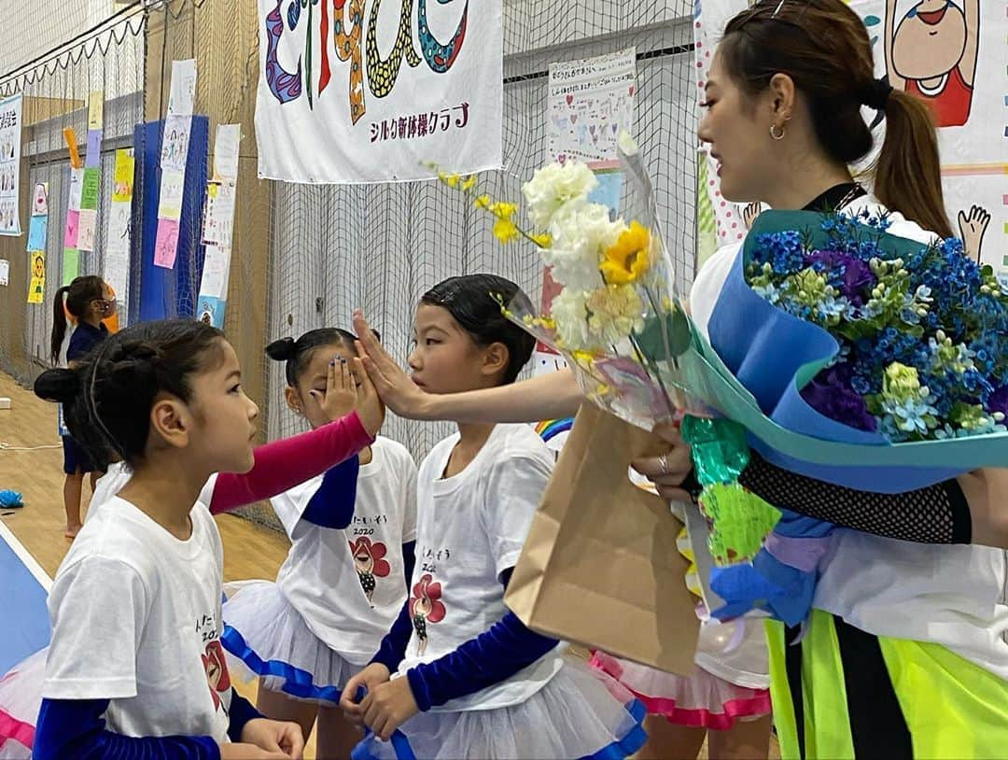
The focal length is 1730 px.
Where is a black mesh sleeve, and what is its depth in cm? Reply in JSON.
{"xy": [866, 506], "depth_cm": 189.6}
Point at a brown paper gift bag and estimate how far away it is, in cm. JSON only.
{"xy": [607, 554], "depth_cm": 194.6}
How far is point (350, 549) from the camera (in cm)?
315.5
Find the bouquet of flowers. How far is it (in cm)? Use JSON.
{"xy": [627, 328], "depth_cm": 179.0}
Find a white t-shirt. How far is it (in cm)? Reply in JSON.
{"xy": [476, 554], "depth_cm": 263.4}
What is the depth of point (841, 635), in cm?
197.2
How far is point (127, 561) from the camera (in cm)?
223.4
